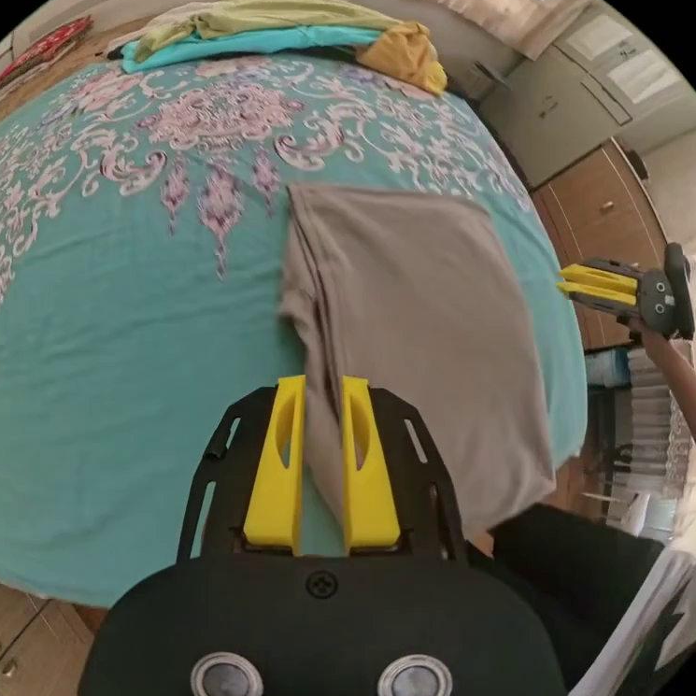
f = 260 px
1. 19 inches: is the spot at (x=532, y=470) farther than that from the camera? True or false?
False
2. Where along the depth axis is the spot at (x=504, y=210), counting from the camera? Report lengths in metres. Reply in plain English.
The camera is separated from the spot at (x=504, y=210) by 0.420 metres.
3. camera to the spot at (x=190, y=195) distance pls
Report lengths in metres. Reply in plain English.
In camera coordinates, the spot at (x=190, y=195) has a depth of 0.248 metres.
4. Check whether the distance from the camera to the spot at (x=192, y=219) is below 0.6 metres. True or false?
True
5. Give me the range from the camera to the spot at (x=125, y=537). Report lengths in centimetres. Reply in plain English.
The camera sees the spot at (x=125, y=537) at a depth of 15.6 centimetres.
